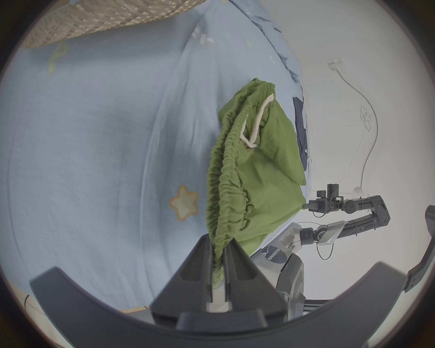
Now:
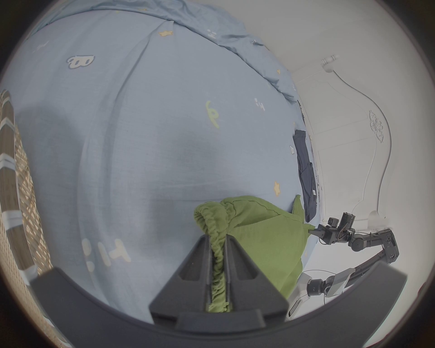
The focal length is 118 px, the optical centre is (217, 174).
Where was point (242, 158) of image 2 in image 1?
[262, 70]
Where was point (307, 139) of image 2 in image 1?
[303, 114]
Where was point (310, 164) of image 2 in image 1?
[305, 130]
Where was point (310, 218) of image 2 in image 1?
[302, 165]
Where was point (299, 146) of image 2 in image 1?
[296, 107]
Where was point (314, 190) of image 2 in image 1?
[306, 150]
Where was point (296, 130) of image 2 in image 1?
[296, 97]
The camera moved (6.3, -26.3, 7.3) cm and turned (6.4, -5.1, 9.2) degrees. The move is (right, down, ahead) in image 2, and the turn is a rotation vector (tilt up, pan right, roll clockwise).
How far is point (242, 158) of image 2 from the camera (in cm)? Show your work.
Match in image 1: (262, 70)
Lens distortion: too large to triangulate
Depth by eye ≈ 21.0 cm
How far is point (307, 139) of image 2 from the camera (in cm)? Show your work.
Match in image 1: (303, 114)
Lens distortion: too large to triangulate
Depth by eye ≈ 68.2 cm
